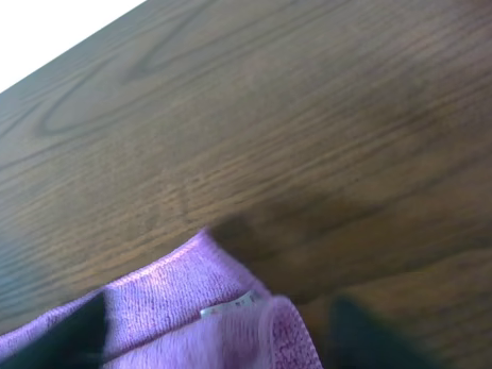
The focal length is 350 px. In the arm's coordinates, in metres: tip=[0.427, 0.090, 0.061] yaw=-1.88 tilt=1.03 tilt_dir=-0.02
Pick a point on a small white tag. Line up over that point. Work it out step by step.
Small white tag: at (251, 297)
Where the gripper would land: (282, 341)
Offset right in the picture ≈ -0.014 m
Offset up in the picture ≈ 0.020 m
Picture right, in the arm's axes = (cos(yaw), sin(yaw)) = (cos(-1.88), sin(-1.88)) = (-0.304, -0.953)
Picture up, in the arm's axes = (-sin(yaw), cos(yaw)) = (0.953, -0.304)
Move = offset right × picture right + offset up × picture up = -0.014 × (-0.304, -0.953) + 0.020 × (0.953, -0.304) = (0.023, 0.007) m
Goal = tip + move = (0.427, 0.090) + (0.023, 0.007) = (0.450, 0.097) m
Distance to move = √(0.023² + 0.007²) = 0.024 m
Lined up before moving (within 0.02 m)? 0.024 ≥ 0.02, so no
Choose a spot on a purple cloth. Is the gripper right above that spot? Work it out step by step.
Purple cloth: at (244, 345)
Where the gripper would land: (282, 341)
Offset right in the picture ≈ -0.016 m
Offset up in the picture ≈ -0.001 m
Picture right, in the arm's axes = (cos(yaw), sin(yaw)) = (cos(-1.88), sin(-1.88)) = (-0.304, -0.953)
Picture up, in the arm's axes = (-sin(yaw), cos(yaw)) = (0.953, -0.304)
Move = offset right × picture right + offset up × picture up = -0.016 × (-0.304, -0.953) + (-0.001) × (0.953, -0.304) = (0.004, 0.016) m
Goal = tip + move = (0.427, 0.090) + (0.004, 0.016) = (0.431, 0.106) m
Distance to move = √(0.004² + 0.016²) = 0.016 m
Lined up (within 0.02 m)? 0.016 < 0.02, so yes
